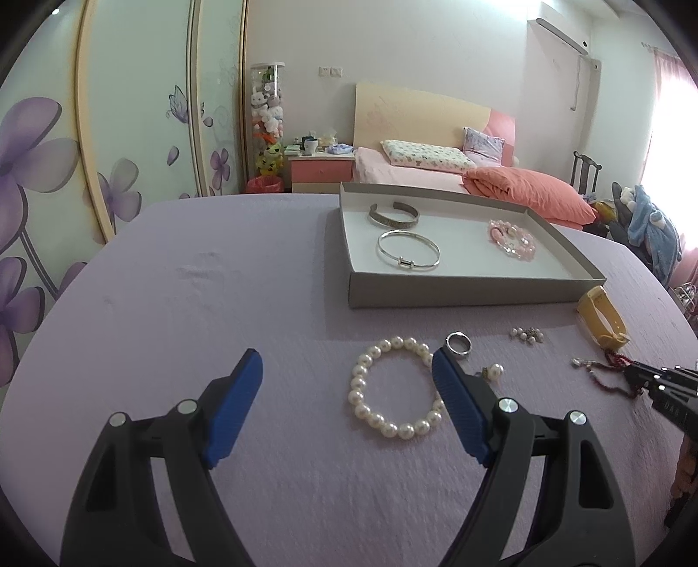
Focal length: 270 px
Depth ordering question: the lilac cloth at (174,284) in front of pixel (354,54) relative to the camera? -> Yes
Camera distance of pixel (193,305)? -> 20.3cm
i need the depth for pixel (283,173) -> 190.0cm
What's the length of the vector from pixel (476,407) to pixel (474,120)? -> 250.2cm
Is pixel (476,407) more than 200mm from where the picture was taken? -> No
